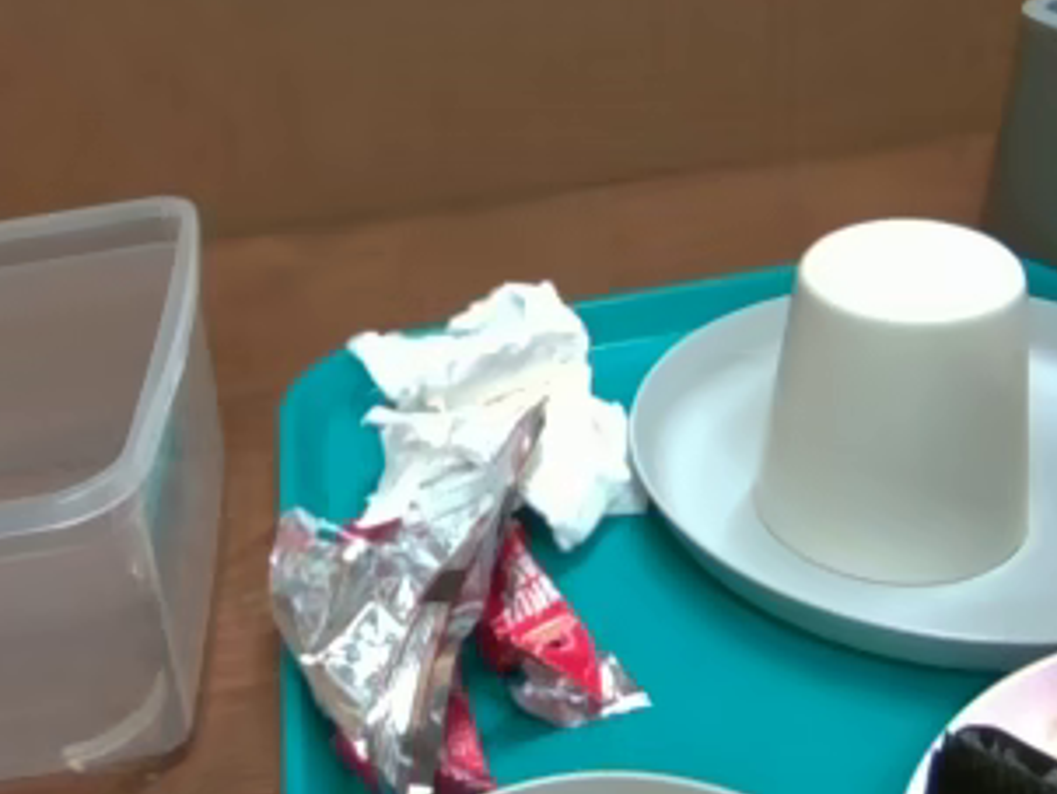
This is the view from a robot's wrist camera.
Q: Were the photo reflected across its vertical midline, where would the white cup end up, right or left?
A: left
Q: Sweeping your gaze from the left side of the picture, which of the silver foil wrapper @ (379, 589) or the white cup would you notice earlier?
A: the silver foil wrapper
